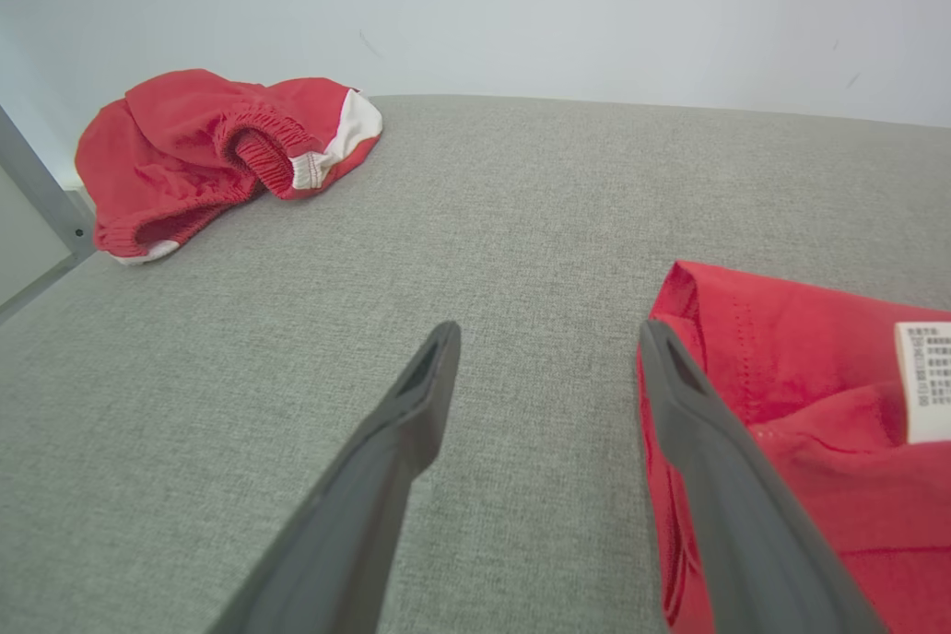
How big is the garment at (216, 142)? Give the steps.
Real size ~ 18.5 cm
Opposite edges: (90, 194), (350, 88)
Size in pixels = sqrt((350 - 90)**2 + (194 - 88)**2) = 281 px
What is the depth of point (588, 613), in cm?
13.3
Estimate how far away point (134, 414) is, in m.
0.181
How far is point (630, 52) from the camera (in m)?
0.517
